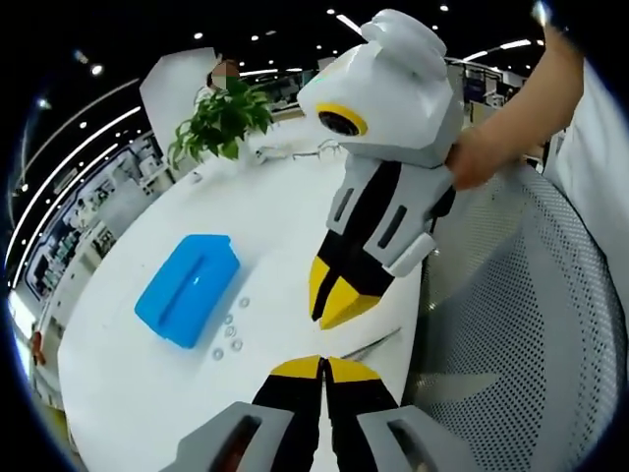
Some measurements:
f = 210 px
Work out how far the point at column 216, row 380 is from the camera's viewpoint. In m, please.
~0.179 meters
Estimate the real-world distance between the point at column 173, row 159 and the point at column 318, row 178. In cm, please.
~50.6 centimeters
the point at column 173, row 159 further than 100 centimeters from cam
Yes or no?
no
